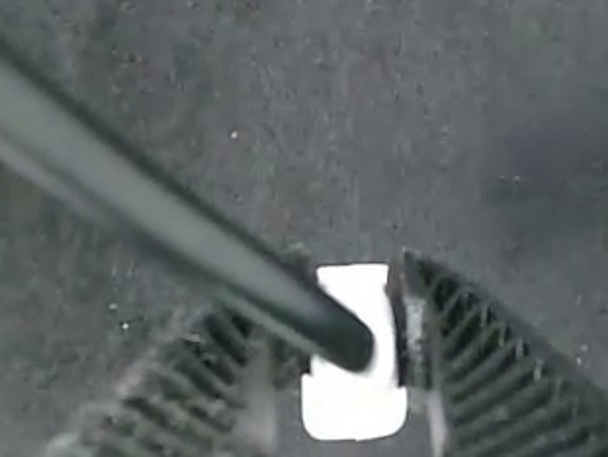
Measure how far the small white block located at (x=350, y=413) and point (x=280, y=149) are from each other. (Unit: m)
Answer: 0.070 metres
Tell me the distance between the camera and the small white block located at (x=350, y=413). (Unit: m)
Answer: 0.124 metres
Please report the distance between the lens and point (x=513, y=250). (Unit: m)
Answer: 0.184 metres
I'd like the distance from the camera to point (x=507, y=147). (Unit: m)
Answer: 0.179 metres
Measured from the camera, is point (x=135, y=235) farther than point (x=591, y=120)? Reply YES or NO.
Answer: NO
is the camera less than 0.3 metres away from point (x=102, y=368)
Reply YES or NO.
Answer: YES
How far is point (x=135, y=235) away from point (x=102, y=368)? (Unit: m)
Answer: 0.115 metres
Measure the straight-line distance from point (x=591, y=120) to point (x=507, y=147). (Unit: m)
Answer: 0.018 metres
